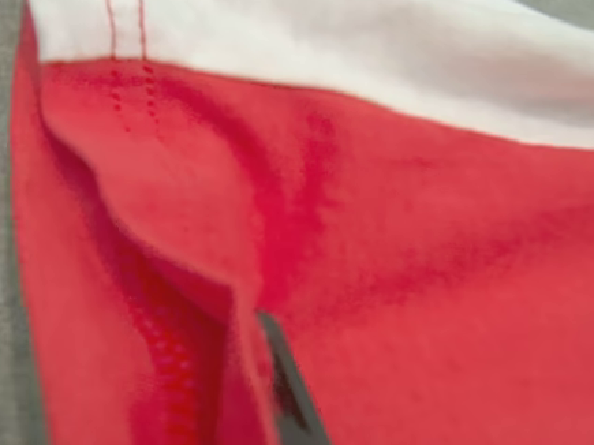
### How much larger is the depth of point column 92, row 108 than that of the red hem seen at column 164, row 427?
2.8 cm

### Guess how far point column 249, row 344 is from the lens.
8.3 cm

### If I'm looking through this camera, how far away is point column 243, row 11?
12.1 cm

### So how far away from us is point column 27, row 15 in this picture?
11.6 cm

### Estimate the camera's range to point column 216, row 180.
10.5 cm

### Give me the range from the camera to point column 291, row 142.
11.3 cm

